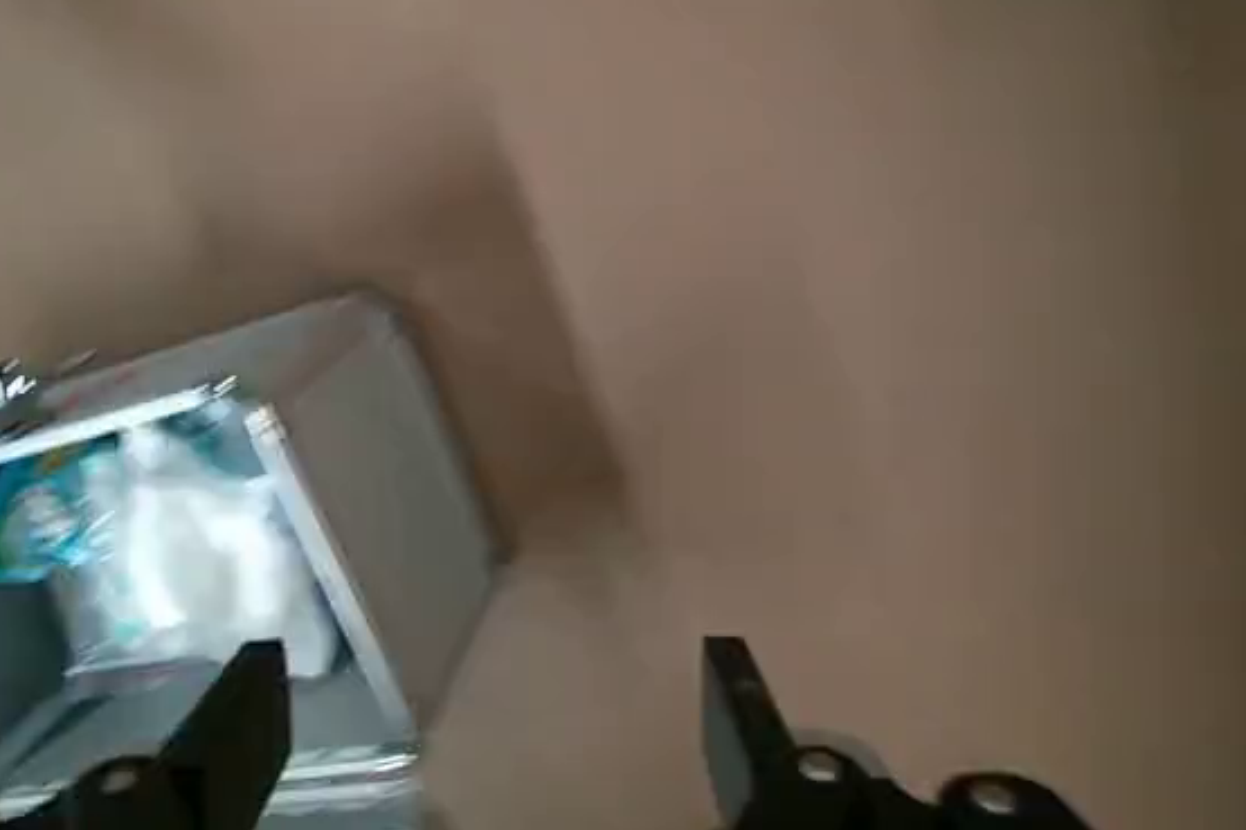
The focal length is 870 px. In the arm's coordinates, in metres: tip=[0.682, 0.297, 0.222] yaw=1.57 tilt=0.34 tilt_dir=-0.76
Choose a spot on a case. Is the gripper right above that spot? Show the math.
Case: at (349, 432)
Spot straight below the gripper: (657, 300)
Offset right in the picture ≈ -0.094 m
Offset up in the picture ≈ -0.026 m
Picture right, in the arm's axes = (cos(yaw), sin(yaw)) = (cos(1.57), sin(1.57)) = (0.001, 1.000)
Picture up, in the arm's axes = (-sin(yaw), cos(yaw)) = (-1.000, 0.001)
Move = offset right × picture right + offset up × picture up = -0.094 × (0.001, 1.000) + (-0.026) × (-1.000, 0.001) = (0.026, -0.094) m
Goal = tip + move = (0.682, 0.297) + (0.026, -0.094) = (0.708, 0.203) m
Length of the move = √(0.026² + (-0.094)²) = 0.098 m
Lined up (within 0.02 m)? 0.098 ≥ 0.02, so no
